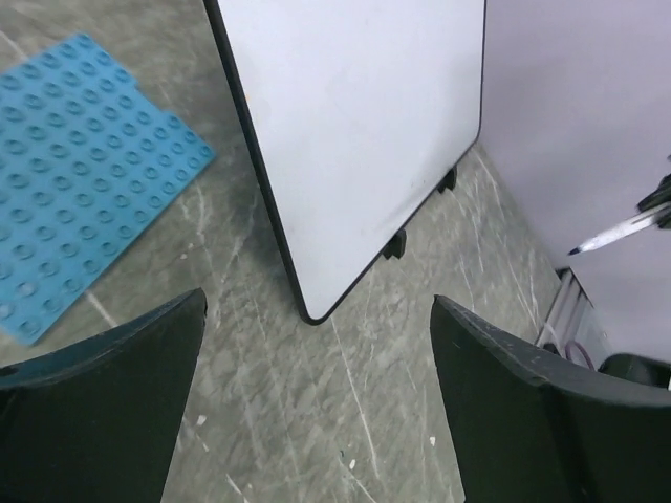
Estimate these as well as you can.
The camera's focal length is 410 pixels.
find the forward offset of the marker from the fingertips along the gripper's axis 9.8 cm
The gripper must shift which way to line up with the marker, left or right? Right
